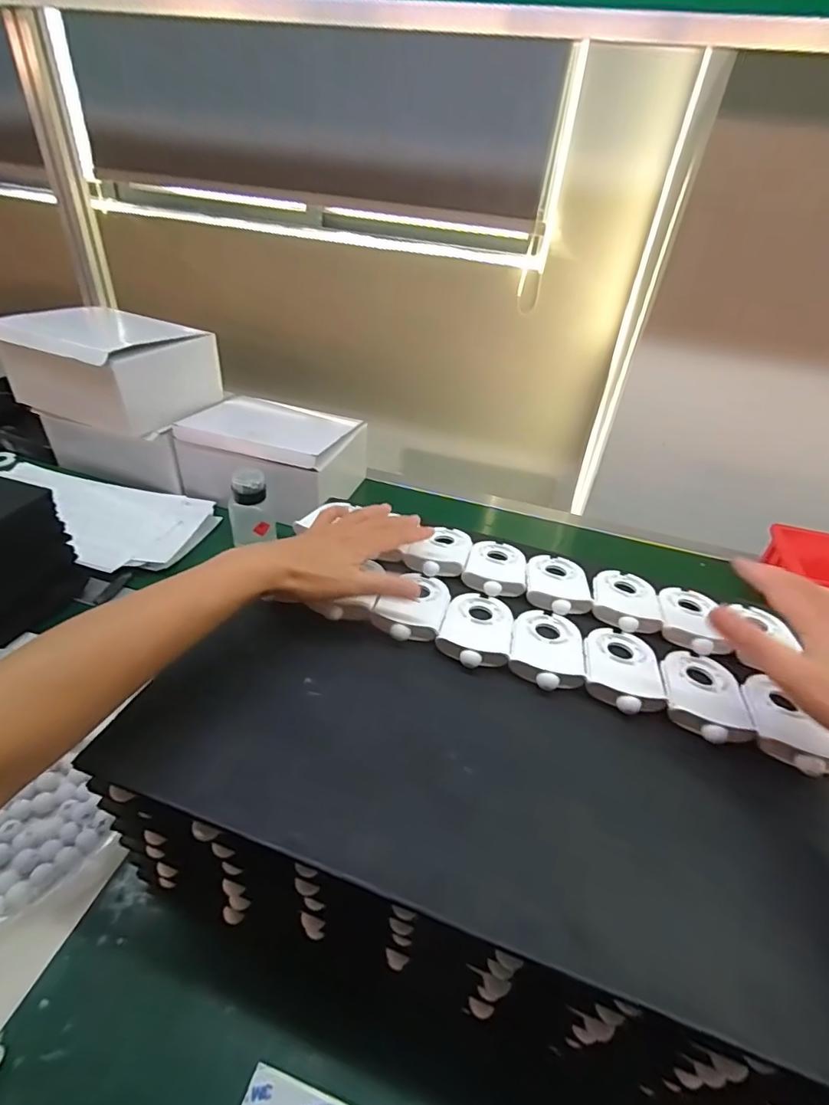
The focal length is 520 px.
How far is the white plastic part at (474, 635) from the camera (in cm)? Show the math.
Endpoints: (436, 636), (511, 635)
True size ≈ 6.3 cm
Size in the image = √((511 - 436)² + (636 - 635)²) = 75 px
Distance from the camera = focal length × true size / size in the image = 520 × 6.3 / 75 = 43.7 cm
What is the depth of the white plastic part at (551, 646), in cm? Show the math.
Endpoints: (543, 611), (543, 690)
True size ≈ 6.5 cm
Size in the image = 690 - 611 = 79 px
Distance from the camera = focal length × true size / size in the image = 520 × 6.5 / 79 = 42.8 cm
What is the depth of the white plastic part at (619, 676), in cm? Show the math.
Endpoints: (624, 633), (624, 714)
True size ≈ 6.4 cm
Size in the image = 714 - 633 = 81 px
Distance from the camera = focal length × true size / size in the image = 520 × 6.4 / 81 = 41.1 cm
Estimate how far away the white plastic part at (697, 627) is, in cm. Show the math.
Endpoints: (660, 591), (731, 652)
True size ≈ 8.6 cm
Size in the image = √((731 - 660)² + (652 - 591)²) = 94 px
Distance from the camera = focal length × true size / size in the image = 520 × 8.6 / 94 = 47.6 cm
